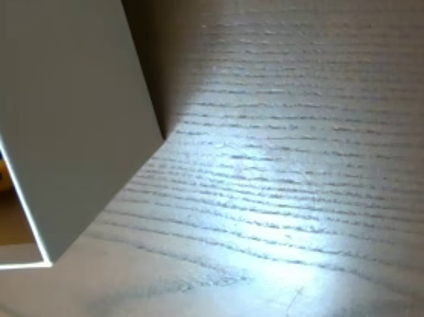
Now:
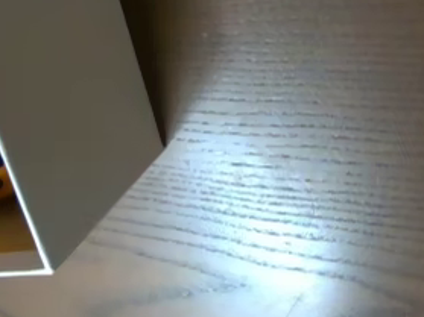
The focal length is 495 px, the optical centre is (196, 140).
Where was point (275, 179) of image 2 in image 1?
[276, 172]
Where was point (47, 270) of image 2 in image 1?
[46, 263]
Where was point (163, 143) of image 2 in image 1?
[163, 136]
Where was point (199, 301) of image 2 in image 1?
[200, 294]
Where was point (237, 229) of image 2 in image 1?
[237, 222]
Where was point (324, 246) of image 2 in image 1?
[325, 239]
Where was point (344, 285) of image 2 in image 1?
[345, 278]
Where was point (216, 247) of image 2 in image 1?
[216, 240]
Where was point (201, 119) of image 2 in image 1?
[200, 111]
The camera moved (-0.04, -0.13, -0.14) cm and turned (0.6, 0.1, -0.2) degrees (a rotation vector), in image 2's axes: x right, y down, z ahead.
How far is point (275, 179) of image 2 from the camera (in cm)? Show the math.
In image 1: (276, 172)
Lens distortion: small
With the camera's turn undone = (276, 172) rotated by (-0.6, -0.1, 0.2) degrees = (275, 177)
Shift in y = 177 - 179 = -2 px, too small to triangulate
Depth ≈ 23.7 cm
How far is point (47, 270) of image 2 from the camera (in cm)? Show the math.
In image 1: (46, 263)
Lens distortion: small
With the camera's turn undone = (46, 263) rotated by (-0.6, -0.1, 0.2) degrees = (44, 268)
Shift in x = 44 - 47 = -3 px, too small to triangulate
Depth ≈ 16.7 cm
